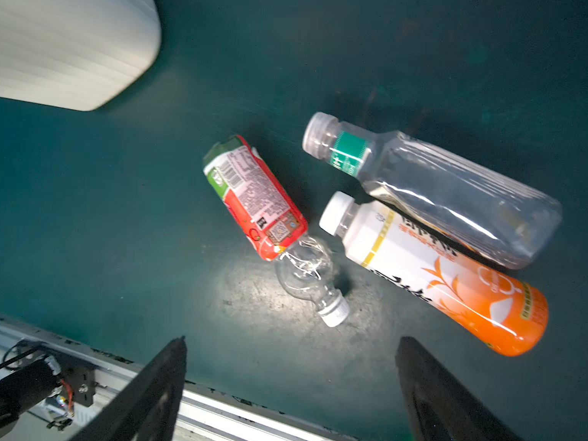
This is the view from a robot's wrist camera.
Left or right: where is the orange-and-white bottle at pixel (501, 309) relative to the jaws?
right
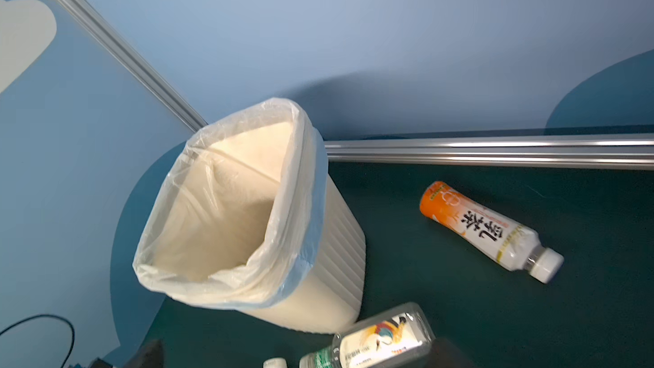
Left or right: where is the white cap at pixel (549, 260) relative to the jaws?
right
